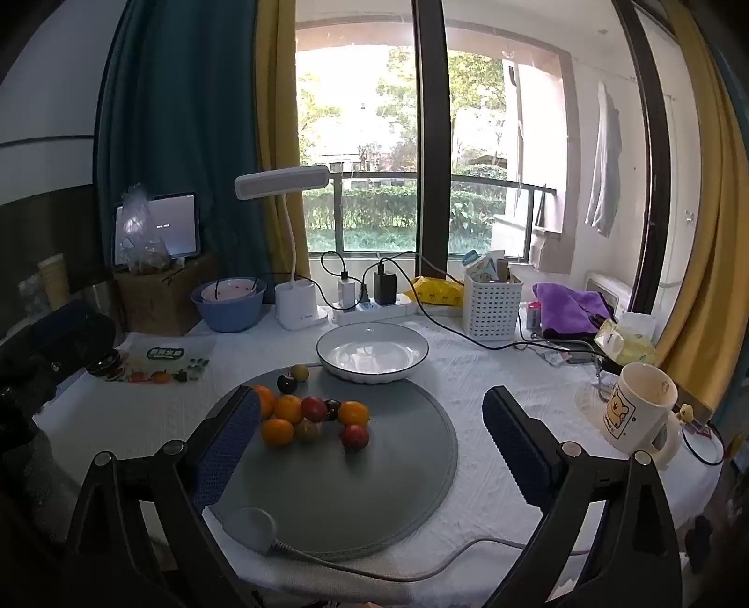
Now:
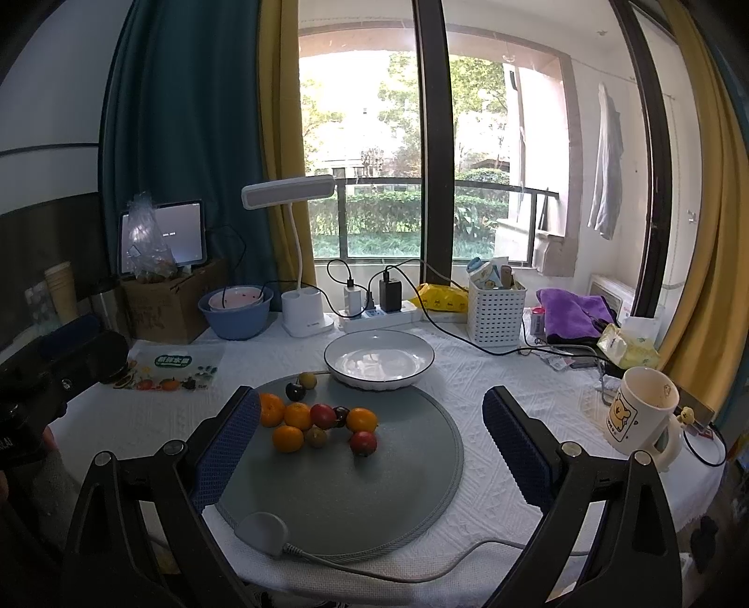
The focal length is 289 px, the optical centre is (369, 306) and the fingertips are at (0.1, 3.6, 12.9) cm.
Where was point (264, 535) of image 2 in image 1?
[256, 532]
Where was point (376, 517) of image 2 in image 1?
[367, 514]
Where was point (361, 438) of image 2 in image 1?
[353, 432]
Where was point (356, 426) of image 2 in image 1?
[348, 420]
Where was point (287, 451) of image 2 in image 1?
[277, 445]
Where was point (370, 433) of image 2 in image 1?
[362, 427]
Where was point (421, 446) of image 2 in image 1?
[413, 441]
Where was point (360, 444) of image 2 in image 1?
[352, 438]
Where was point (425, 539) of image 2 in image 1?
[417, 537]
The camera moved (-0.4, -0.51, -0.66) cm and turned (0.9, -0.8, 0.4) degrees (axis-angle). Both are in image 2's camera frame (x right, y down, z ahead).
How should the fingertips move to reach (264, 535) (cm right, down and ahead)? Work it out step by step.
Match in image 1: (256, 532)
Lens distortion: too large to triangulate
Depth ~ 18.7 cm
Right of the camera ~ -9.5 cm
Down from the camera ~ 20.7 cm
From the fingertips = (right, down, depth) - fingertips = (-9.5, 20.7, 18.7) - (0.1, 3.6, 12.9) = (-9.6, 17.1, 5.8) cm
If I closed now, would that point be between the fingertips? no
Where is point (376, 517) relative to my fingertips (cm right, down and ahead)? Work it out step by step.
Match in image 1: (367, 514)
Lens distortion: too large to triangulate
Depth ~ 21.9 cm
Right of the camera ~ 0.6 cm
Down from the camera ~ 20.0 cm
From the fingertips = (right, down, depth) - fingertips = (0.6, 20.0, 21.9) - (0.1, 3.6, 12.9) = (0.5, 16.4, 9.0) cm
If I closed now, would that point be between the fingertips? no
